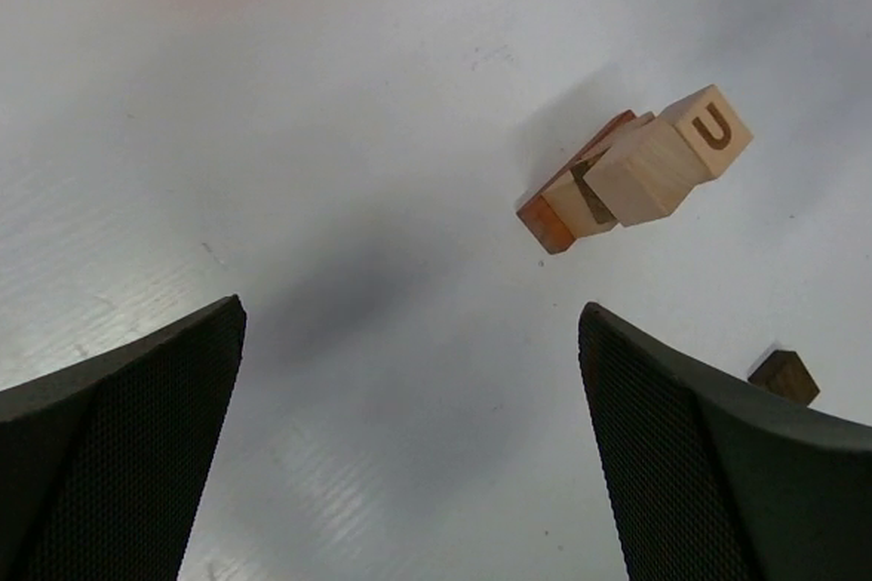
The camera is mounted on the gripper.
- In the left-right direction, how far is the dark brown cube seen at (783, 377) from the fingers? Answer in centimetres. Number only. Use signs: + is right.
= +20.7
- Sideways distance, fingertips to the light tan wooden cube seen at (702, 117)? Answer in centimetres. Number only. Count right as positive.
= +11.6
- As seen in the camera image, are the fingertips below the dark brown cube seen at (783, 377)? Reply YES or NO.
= NO.
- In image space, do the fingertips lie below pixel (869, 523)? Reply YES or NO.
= NO.
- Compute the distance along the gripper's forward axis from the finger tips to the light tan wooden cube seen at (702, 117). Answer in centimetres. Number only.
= 11.1
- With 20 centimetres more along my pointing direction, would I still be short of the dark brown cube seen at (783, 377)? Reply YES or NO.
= NO.
